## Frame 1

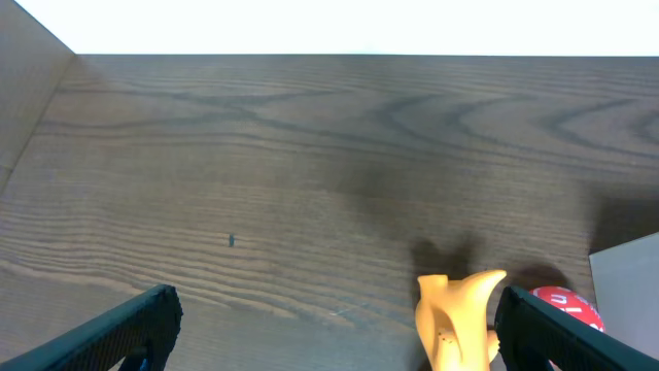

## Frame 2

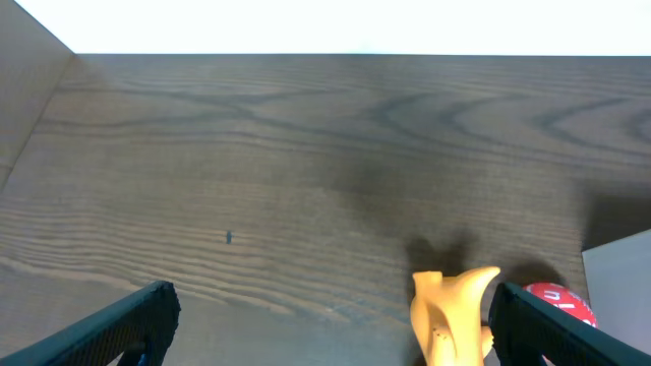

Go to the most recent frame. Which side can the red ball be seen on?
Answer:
right
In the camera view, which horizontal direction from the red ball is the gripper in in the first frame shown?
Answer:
left
